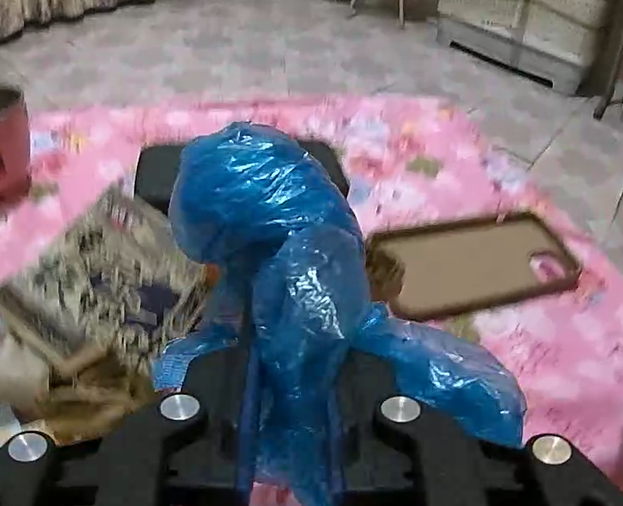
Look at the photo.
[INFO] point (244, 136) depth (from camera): 0.124 m
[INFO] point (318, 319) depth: 0.098 m
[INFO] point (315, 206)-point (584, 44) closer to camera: Point (315, 206)
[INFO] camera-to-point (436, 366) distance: 0.097 m
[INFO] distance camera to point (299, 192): 0.118 m
